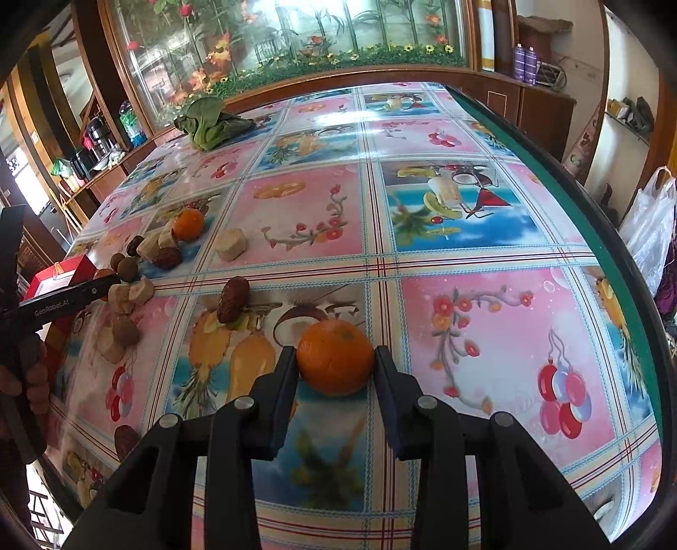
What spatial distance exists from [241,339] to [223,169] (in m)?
0.266

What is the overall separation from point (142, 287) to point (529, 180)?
37.3cm

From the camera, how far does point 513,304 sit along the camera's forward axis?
12.6 centimetres

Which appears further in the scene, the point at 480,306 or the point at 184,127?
the point at 184,127

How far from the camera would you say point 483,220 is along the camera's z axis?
170 mm

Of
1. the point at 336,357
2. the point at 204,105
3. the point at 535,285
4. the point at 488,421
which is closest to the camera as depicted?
the point at 488,421

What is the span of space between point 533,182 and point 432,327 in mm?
205

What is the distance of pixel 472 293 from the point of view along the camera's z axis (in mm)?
136

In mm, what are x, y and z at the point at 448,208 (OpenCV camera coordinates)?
(88, -60, 184)

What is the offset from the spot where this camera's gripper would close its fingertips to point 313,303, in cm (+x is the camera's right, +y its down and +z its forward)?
(-1.4, -2.6, 2.4)

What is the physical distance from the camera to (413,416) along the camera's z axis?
72 mm

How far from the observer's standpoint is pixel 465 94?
0.367m

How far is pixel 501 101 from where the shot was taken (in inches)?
32.66

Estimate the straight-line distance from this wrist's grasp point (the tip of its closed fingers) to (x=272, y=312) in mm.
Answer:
51

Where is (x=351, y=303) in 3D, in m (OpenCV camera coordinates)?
(0.009, 0.010, 0.148)

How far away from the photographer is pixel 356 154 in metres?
0.258

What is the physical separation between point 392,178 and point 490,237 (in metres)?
0.105

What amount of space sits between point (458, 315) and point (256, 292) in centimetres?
12.4

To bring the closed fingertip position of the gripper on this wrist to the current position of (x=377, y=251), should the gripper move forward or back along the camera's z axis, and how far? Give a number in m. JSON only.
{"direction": "forward", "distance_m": 0.039}

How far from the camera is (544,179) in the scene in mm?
192

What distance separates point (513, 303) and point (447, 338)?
1.96 inches

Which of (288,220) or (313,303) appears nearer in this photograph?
(313,303)

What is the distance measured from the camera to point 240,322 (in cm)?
15.3

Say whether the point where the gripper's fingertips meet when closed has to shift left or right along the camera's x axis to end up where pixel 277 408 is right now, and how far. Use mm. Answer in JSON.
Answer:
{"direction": "left", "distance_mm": 20}

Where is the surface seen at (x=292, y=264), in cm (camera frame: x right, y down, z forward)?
(-2.9, -1.5, 17.5)

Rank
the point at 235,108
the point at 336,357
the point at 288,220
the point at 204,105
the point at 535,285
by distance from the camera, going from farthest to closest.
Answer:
1. the point at 235,108
2. the point at 204,105
3. the point at 288,220
4. the point at 535,285
5. the point at 336,357
